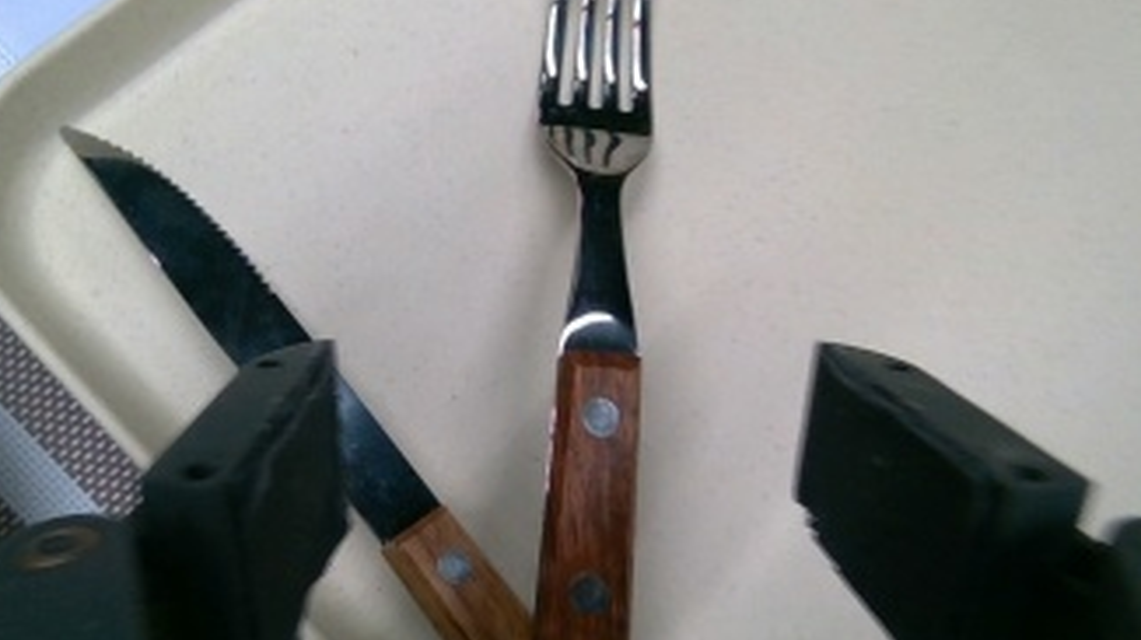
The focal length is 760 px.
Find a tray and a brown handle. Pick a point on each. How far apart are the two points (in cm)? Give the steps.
Tray: pixel (946, 187), depth: about 16.4 cm
Brown handle: pixel (579, 631), depth: about 11.3 cm
Difference in the image plane: about 11.6 cm
Depth difference = 16.4 - 11.3 = 5.1 cm
Distance = sqrt(difference in the image plane^2 + depth difference^2) = sqrt(11.6^2 + 5.1^2) = 12.7 cm
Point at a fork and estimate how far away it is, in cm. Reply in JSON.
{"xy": [596, 124], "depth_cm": 15.6}
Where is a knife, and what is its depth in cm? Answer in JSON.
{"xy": [463, 596], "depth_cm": 12.5}
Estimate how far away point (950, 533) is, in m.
0.074
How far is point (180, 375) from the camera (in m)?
0.143
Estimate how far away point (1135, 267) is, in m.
0.163
